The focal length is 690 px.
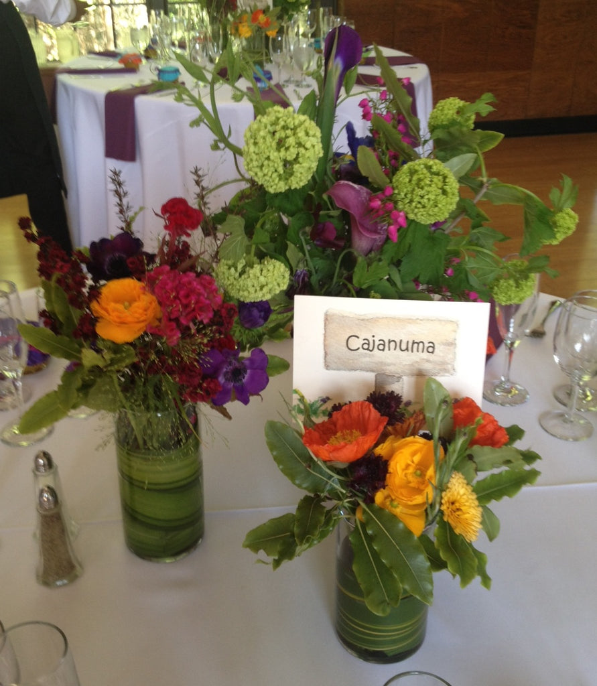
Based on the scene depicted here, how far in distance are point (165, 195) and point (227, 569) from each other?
1.89 m

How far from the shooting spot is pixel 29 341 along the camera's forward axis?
1.88 feet

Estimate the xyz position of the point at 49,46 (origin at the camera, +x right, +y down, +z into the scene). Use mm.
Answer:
(-1505, -1795, 4152)

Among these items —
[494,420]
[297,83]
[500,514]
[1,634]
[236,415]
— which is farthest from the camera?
[297,83]

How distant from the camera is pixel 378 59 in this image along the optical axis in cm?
62

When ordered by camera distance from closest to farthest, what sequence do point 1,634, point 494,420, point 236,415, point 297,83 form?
point 1,634 < point 494,420 < point 236,415 < point 297,83

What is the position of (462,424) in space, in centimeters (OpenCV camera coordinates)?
(14, 7, 58)

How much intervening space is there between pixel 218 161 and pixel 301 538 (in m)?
1.89

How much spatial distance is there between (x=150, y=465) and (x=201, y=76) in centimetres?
37

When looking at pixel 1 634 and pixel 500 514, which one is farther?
pixel 500 514

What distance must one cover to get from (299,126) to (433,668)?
0.48 m

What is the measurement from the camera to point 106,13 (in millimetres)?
4617

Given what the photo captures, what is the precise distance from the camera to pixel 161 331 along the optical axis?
54cm

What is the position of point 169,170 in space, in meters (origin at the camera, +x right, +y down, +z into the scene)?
(-0.44, -0.59, 2.36)

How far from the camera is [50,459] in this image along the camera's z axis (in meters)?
0.67

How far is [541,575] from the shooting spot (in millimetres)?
711

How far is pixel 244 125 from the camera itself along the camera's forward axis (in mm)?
2217

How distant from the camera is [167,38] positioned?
8.50 ft

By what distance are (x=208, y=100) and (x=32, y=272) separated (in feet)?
4.68

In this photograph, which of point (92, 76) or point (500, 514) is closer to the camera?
point (500, 514)

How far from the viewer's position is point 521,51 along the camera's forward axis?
4.90 m

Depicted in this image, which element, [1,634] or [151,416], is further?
[151,416]

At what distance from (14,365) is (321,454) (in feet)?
1.84
